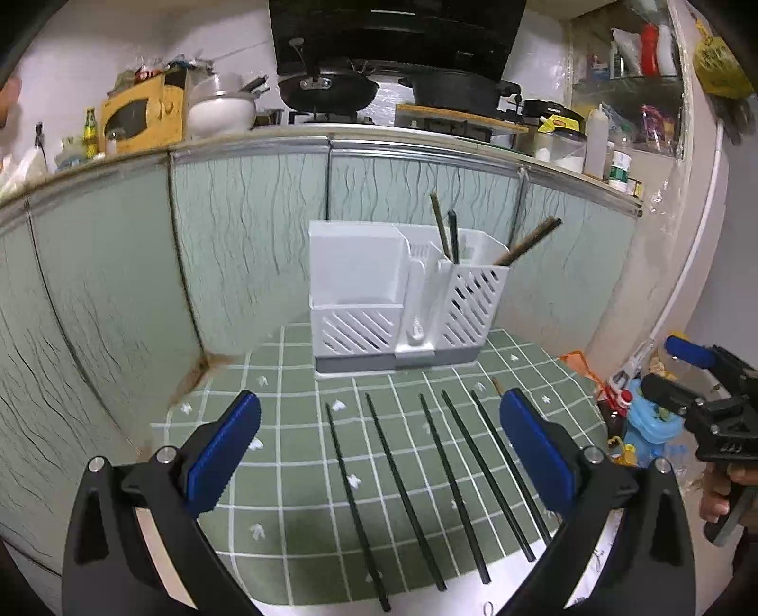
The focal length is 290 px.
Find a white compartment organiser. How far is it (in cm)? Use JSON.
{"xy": [391, 302], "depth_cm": 33.9}
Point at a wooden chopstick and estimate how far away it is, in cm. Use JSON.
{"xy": [551, 223], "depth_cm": 27.6}
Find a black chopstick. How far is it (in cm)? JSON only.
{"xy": [427, 555], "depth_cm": 19.1}
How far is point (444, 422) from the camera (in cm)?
32.5
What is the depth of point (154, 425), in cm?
25.9
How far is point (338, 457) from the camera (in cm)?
27.6
